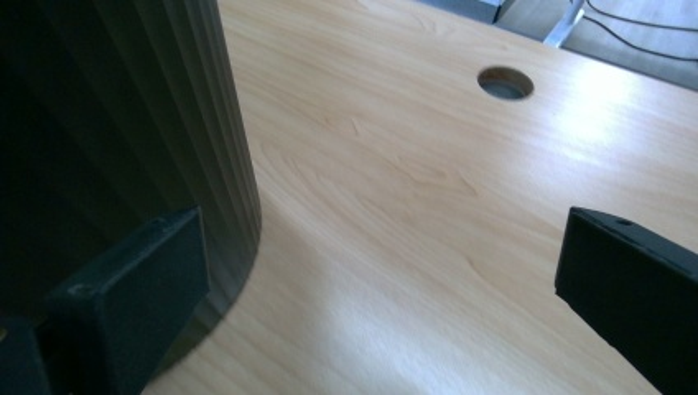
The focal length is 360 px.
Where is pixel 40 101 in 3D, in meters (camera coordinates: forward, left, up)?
(0.085, 0.074, 0.023)

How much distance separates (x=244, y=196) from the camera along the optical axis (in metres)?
0.183

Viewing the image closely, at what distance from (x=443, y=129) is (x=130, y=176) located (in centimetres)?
23.0

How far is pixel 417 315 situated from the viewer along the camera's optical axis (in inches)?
7.85

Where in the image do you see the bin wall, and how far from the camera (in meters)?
[106,106], 0.097 meters

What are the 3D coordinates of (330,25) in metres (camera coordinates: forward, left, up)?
(0.372, 0.019, 0.179)

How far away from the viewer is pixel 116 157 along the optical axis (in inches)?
4.16

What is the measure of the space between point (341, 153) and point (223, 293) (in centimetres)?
13.1

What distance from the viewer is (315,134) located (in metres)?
0.280

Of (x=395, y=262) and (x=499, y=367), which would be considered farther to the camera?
(x=395, y=262)

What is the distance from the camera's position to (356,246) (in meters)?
0.224

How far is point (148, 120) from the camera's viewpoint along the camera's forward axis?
4.00 inches

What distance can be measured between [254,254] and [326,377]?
0.079 meters

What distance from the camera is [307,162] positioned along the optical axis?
0.262m

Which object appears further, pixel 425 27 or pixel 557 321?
pixel 425 27

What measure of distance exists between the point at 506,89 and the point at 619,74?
108 mm

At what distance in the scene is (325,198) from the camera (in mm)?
244
